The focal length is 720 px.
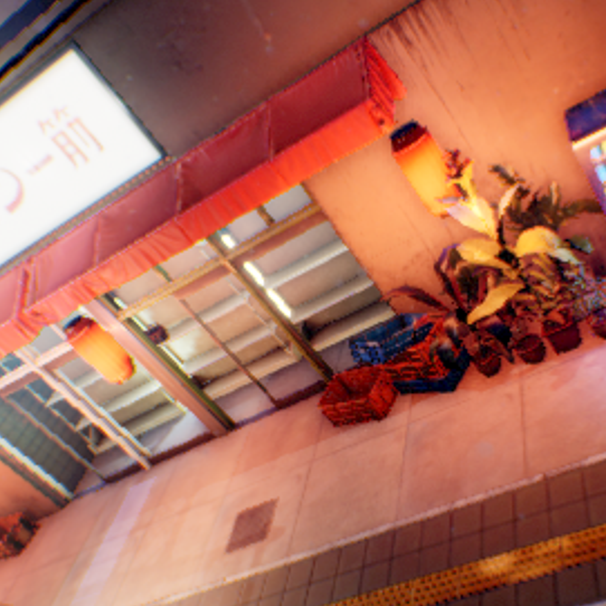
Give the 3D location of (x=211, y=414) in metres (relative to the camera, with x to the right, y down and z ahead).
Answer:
(-1.33, 1.77, 11.21)

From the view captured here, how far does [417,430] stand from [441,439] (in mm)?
476

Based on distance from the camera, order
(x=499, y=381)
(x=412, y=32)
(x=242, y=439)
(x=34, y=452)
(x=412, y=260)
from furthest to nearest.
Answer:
(x=34, y=452), (x=242, y=439), (x=412, y=260), (x=499, y=381), (x=412, y=32)

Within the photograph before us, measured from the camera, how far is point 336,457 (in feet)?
29.5

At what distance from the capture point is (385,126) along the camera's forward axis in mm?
6911

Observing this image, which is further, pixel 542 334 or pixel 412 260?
pixel 412 260

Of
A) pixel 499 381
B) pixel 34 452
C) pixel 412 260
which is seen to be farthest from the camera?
pixel 34 452

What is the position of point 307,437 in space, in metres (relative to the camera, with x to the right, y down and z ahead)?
(0.12, 1.88, 9.82)

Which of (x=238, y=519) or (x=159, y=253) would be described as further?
(x=238, y=519)

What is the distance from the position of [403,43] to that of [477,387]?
3850 millimetres

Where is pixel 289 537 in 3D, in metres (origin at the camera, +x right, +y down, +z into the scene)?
(-0.12, 2.79, 8.31)

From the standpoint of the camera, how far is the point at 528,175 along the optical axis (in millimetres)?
7895

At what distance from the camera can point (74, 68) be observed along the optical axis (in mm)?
8690

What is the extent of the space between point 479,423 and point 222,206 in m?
3.64

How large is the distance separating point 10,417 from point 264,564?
6.77m

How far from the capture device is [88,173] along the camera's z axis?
941 centimetres

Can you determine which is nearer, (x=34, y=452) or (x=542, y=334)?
(x=542, y=334)

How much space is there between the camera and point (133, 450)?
1208 cm

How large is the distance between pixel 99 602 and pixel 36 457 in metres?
3.98

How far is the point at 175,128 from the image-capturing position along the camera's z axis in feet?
29.1

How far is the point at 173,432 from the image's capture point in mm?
12767

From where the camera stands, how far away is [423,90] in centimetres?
767

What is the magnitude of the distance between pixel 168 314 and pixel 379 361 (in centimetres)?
537
